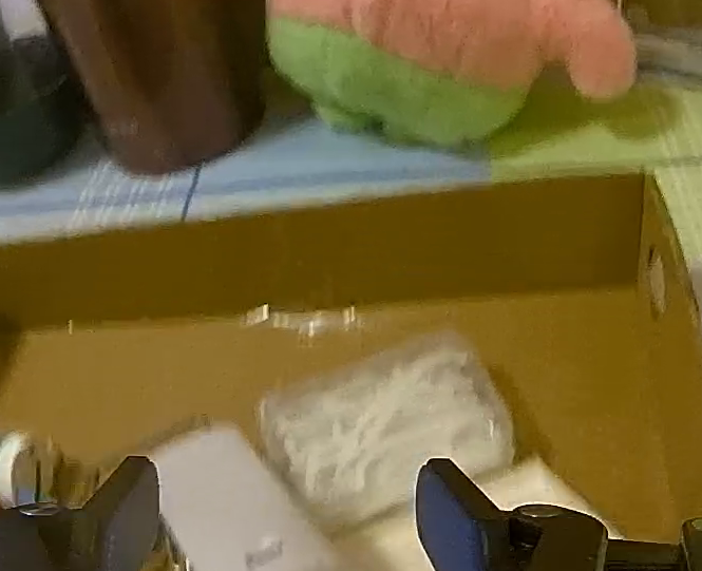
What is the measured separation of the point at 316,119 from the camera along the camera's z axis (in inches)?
18.89

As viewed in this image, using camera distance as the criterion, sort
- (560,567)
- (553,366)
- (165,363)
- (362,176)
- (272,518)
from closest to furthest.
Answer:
(560,567)
(272,518)
(553,366)
(165,363)
(362,176)

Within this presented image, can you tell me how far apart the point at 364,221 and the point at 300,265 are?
0.037 m

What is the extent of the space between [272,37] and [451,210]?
0.174 meters

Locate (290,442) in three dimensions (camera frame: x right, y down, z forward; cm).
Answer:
(-2.1, 5.7, 28.0)

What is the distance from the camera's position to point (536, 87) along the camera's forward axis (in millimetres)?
448

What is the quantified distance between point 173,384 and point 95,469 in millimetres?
52

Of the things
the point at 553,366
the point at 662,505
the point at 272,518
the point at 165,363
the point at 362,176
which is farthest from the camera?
the point at 362,176

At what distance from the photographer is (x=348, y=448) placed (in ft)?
0.903

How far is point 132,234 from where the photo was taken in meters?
0.335

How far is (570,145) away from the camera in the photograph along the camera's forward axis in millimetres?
414

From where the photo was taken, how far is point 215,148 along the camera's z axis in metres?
0.468

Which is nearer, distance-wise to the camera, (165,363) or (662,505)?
(662,505)

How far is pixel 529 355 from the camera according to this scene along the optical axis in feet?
1.054

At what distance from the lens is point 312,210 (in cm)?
32.1

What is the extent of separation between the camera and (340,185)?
430 mm

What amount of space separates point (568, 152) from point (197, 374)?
0.226 m

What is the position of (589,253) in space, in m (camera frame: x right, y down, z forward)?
(0.101, -0.013, 0.324)

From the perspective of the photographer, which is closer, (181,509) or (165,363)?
(181,509)

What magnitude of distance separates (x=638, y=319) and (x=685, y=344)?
0.071 meters

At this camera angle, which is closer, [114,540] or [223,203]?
[114,540]

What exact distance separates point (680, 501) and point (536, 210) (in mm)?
127

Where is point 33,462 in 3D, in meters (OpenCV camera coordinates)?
(-0.128, 0.073, 0.298)
